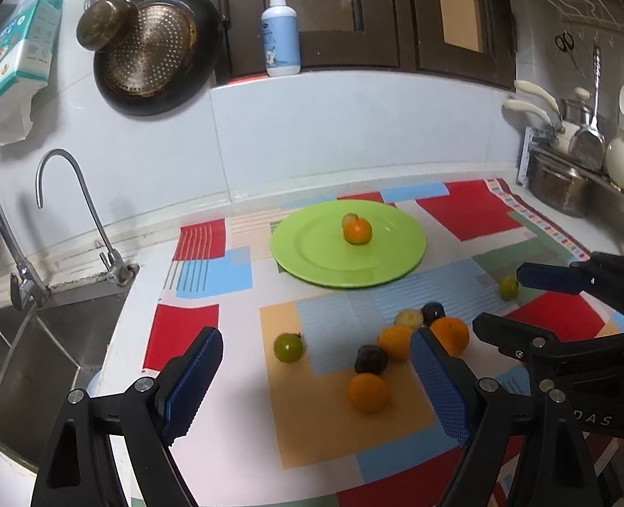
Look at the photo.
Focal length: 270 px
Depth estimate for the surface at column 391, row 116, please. 440mm
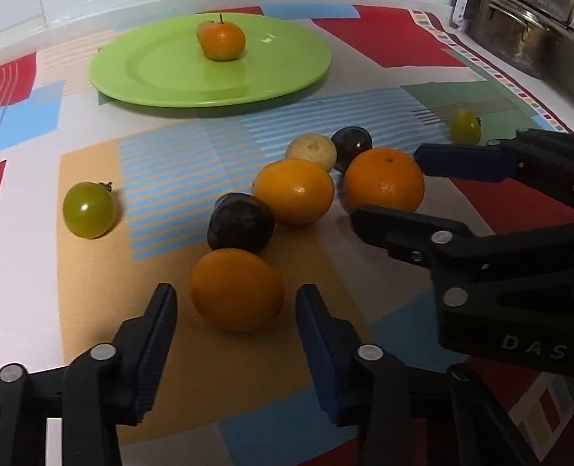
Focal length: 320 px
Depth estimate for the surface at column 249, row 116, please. 215mm
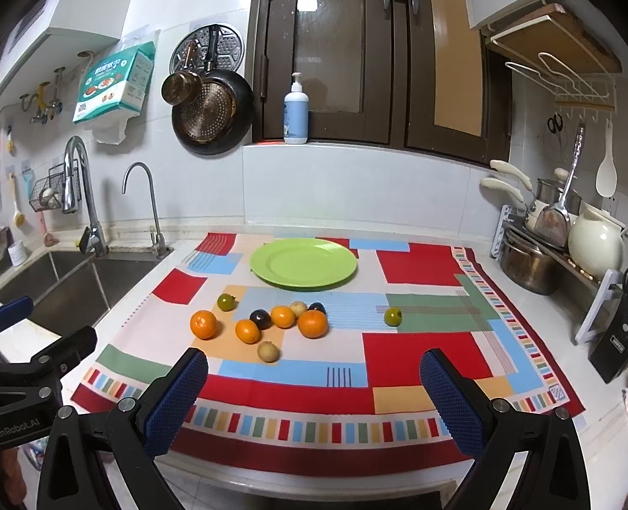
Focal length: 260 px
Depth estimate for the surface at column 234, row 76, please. 481mm
